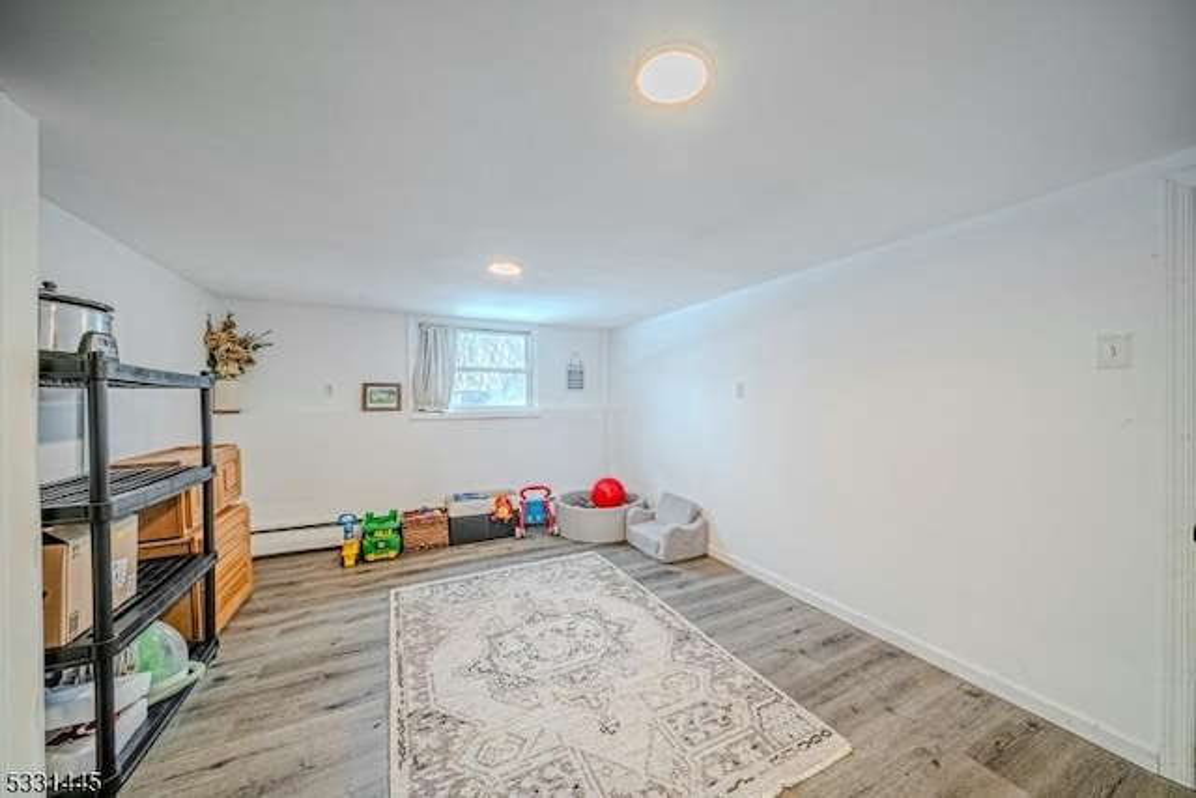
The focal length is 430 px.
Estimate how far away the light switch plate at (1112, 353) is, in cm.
170.2
